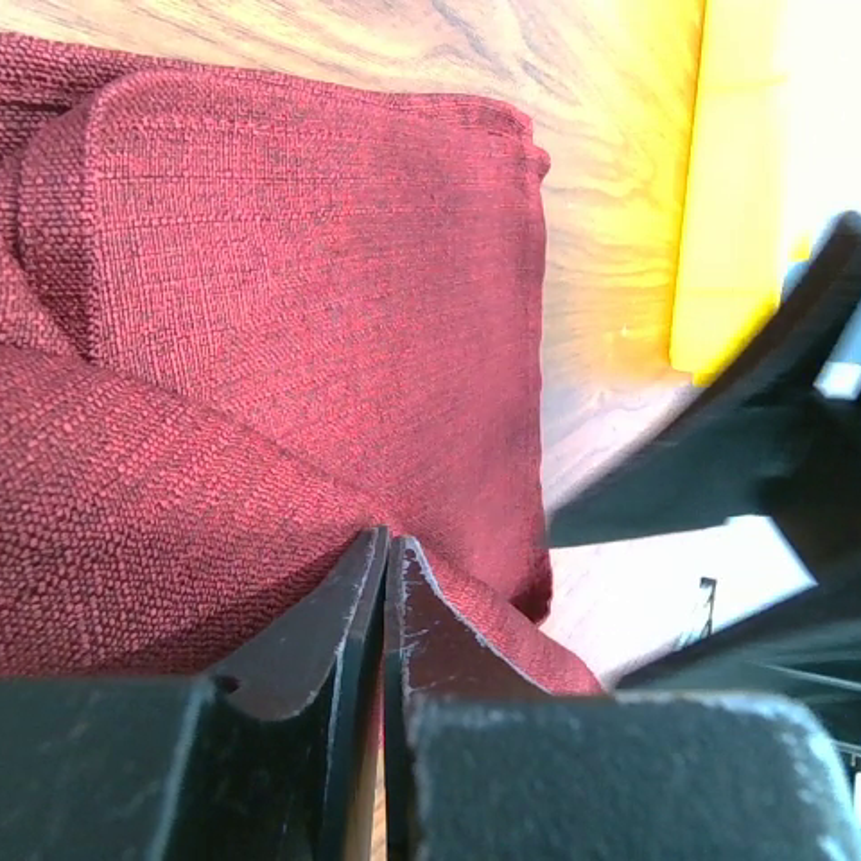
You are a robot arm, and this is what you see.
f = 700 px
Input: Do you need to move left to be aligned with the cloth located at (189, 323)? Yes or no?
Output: yes
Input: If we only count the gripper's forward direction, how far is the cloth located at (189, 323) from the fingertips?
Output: approximately 0.8 cm
